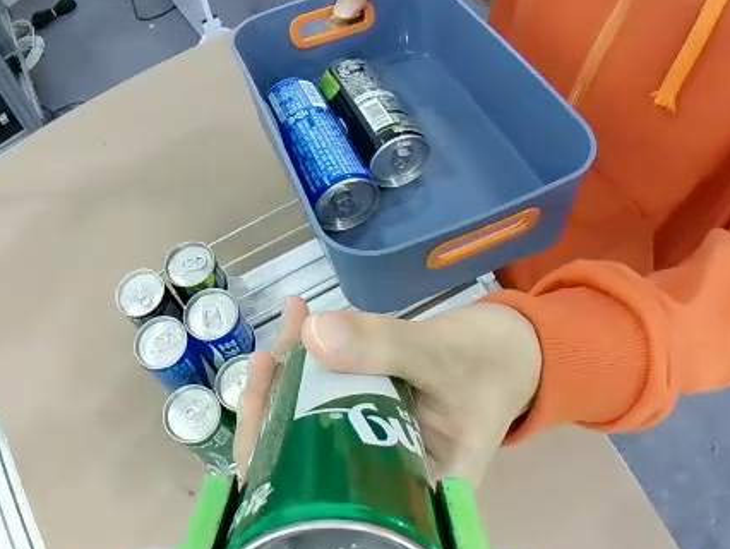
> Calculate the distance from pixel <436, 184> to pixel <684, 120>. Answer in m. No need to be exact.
That's roughly 0.21 m.
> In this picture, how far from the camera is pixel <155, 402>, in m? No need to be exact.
Its depth is about 0.65 m.
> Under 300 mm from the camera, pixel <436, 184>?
No
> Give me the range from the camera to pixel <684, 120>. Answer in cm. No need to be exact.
About 43 cm.
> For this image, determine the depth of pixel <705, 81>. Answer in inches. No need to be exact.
16 in, roughly.
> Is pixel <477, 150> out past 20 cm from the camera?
Yes
